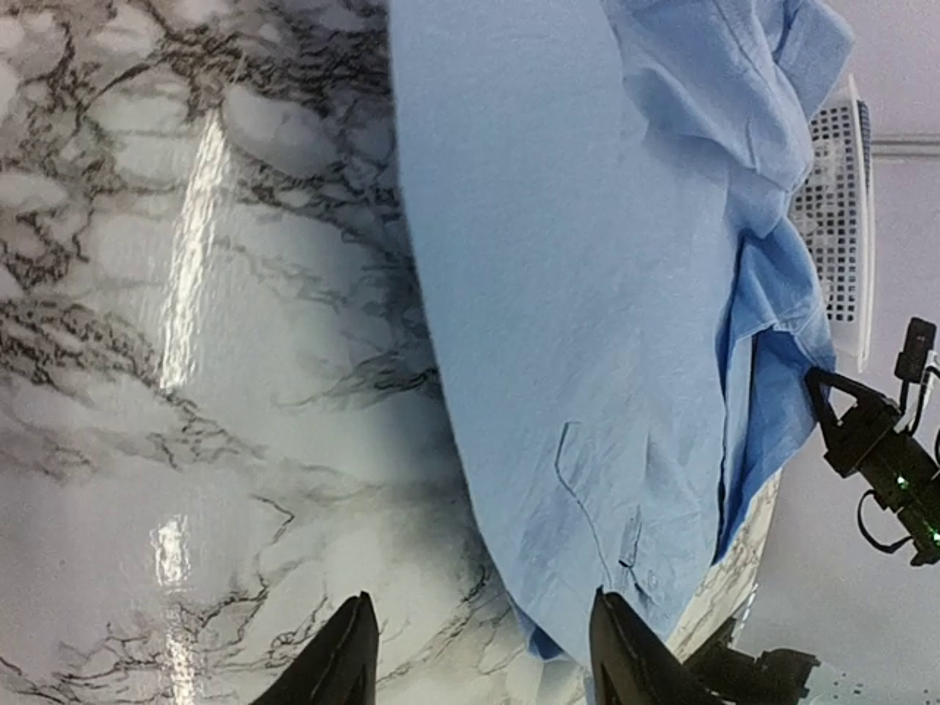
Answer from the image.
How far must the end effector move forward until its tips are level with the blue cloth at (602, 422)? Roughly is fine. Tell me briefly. Looks like 5 in.
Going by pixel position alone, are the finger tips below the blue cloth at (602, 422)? Yes.
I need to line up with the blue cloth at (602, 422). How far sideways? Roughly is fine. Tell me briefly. From here, 2 in to the right.
